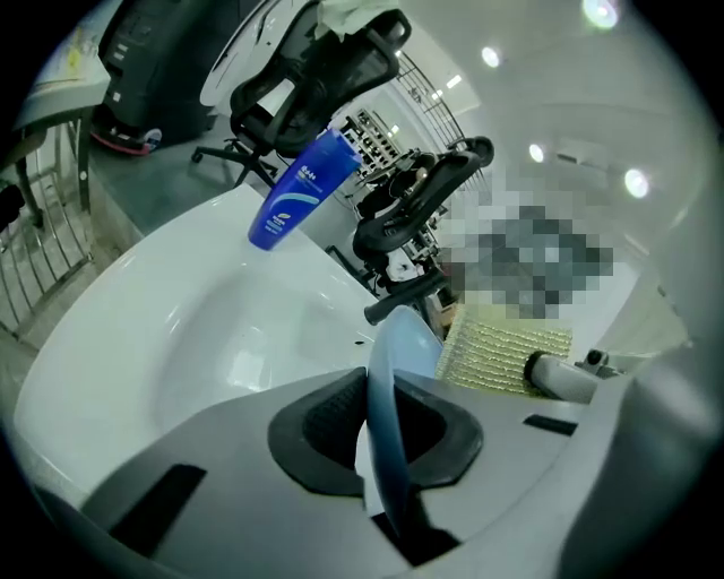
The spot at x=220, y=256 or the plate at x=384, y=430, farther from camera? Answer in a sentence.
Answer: The spot at x=220, y=256 is deeper.
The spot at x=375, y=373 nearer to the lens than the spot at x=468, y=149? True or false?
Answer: true
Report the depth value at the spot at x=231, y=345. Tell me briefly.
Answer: Depth: 0.211 m.
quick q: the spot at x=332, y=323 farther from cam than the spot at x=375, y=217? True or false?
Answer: false
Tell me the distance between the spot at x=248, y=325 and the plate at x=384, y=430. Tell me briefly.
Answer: Looks like 0.258 m.
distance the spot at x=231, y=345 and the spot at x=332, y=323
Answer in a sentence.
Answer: It's about 0.170 m.
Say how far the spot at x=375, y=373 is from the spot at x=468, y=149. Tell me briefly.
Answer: Roughly 0.980 m in a straight line.
